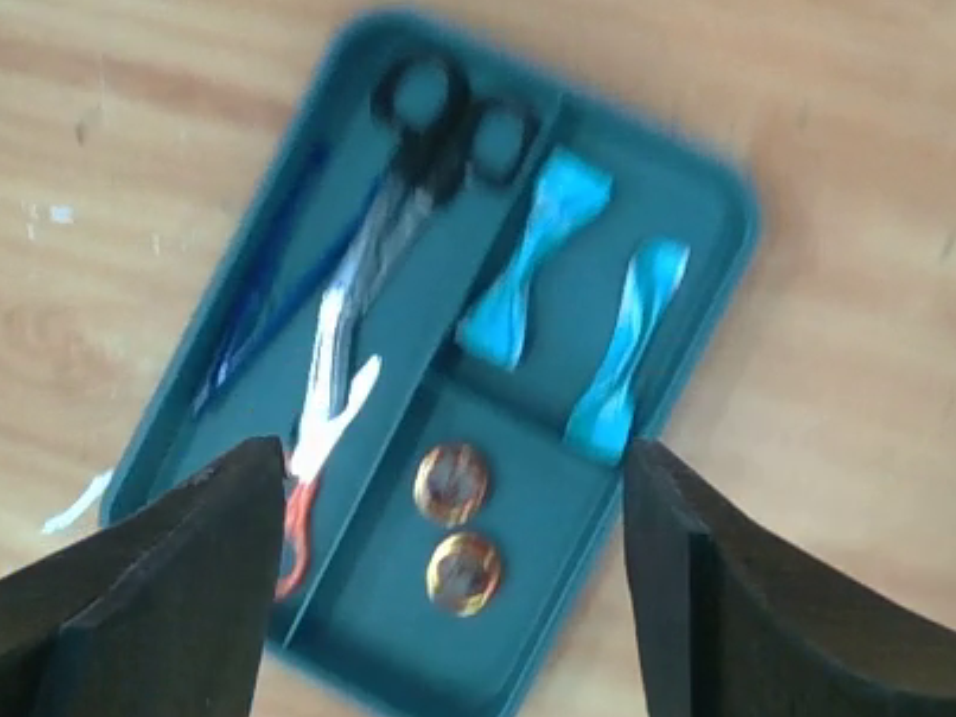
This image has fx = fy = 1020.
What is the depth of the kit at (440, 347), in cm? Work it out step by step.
True size ≈ 21.9 cm
Edges: (282, 657), (574, 86)
Size in the image = √((574 − 282)² + (657 − 86)²) = 641 px
Distance from the camera = focal length × true size ÷ size in the image = 1020 × 21.9 ÷ 641 = 34.8 cm
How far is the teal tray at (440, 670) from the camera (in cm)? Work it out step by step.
True size ≈ 21.9 cm
Edges: (285, 656), (573, 86)
Size in the image = √((573 − 285)² + (656 − 86)²) = 639 px
Distance from the camera = focal length × true size ÷ size in the image = 1020 × 21.9 ÷ 639 = 35.0 cm
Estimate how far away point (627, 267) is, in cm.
35.7
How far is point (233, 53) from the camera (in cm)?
37.3
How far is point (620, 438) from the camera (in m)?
0.348
